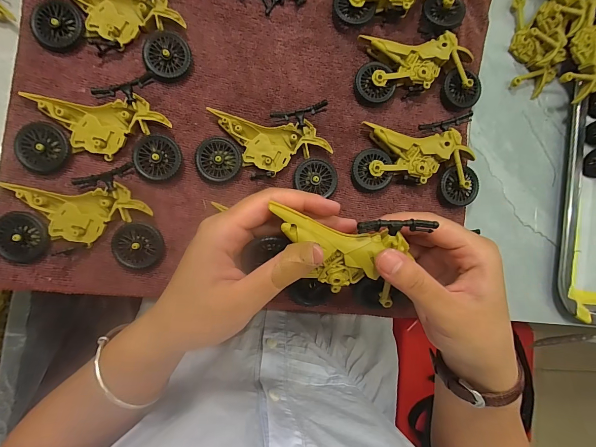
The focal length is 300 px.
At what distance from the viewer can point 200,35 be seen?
0.26 metres

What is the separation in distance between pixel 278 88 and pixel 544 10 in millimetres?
268

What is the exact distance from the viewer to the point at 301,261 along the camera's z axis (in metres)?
0.16

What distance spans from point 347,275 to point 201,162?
0.495 feet

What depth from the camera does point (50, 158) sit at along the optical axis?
0.23 meters

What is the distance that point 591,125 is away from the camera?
0.29m

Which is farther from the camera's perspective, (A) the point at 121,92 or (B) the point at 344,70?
(B) the point at 344,70

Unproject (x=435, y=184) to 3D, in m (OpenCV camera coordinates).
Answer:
(0.129, -0.037, 0.285)

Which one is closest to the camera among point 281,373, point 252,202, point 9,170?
point 252,202

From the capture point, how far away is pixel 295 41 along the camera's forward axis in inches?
10.66

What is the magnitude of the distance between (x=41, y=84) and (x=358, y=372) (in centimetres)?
42.2

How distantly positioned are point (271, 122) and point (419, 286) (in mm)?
181

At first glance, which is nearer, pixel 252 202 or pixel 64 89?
pixel 252 202

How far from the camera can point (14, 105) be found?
9.23 inches

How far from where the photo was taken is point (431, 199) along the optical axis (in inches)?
11.34

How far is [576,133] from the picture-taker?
11.65 inches

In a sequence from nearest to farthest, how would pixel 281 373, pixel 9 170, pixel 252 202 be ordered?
pixel 252 202 → pixel 9 170 → pixel 281 373

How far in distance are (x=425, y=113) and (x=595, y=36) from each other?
0.17 meters

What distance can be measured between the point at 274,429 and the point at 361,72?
29.2cm

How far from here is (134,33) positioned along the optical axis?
0.804 feet

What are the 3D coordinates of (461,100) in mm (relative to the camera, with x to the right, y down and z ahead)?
(152, -114, 282)

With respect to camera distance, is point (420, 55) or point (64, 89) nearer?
point (64, 89)

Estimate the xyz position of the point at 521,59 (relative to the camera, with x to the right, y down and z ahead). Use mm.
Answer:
(226, -166, 307)
